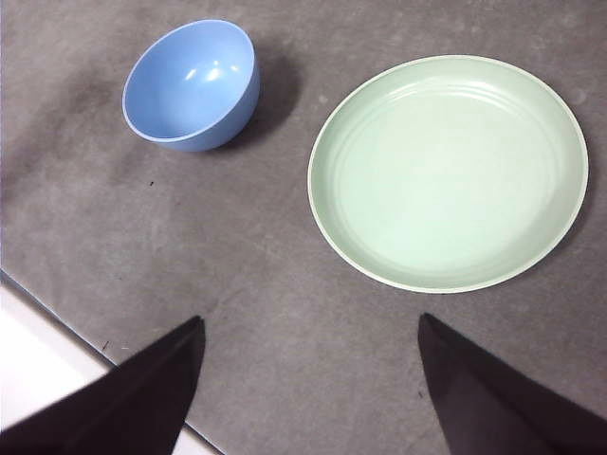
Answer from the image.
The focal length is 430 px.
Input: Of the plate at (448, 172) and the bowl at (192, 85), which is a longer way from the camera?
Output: Looks like the bowl.
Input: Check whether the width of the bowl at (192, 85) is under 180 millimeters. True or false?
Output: true
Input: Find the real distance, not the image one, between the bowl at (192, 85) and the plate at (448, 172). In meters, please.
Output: Around 0.273 meters.
